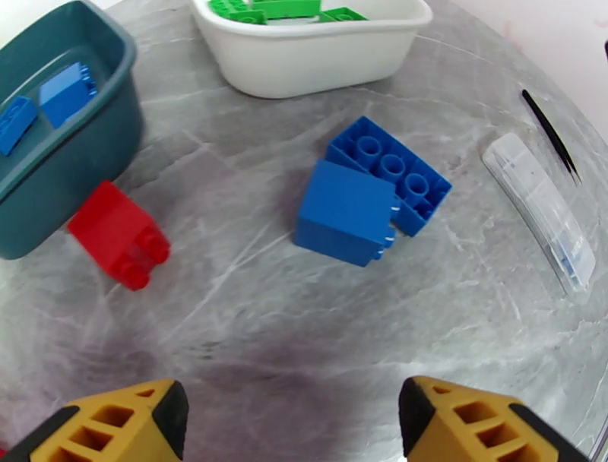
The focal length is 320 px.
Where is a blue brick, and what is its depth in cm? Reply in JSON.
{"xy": [346, 209], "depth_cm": 13.5}
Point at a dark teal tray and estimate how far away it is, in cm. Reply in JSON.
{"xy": [55, 167], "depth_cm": 11.5}
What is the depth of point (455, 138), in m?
0.20
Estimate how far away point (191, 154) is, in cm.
17.9
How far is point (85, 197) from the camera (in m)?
0.15
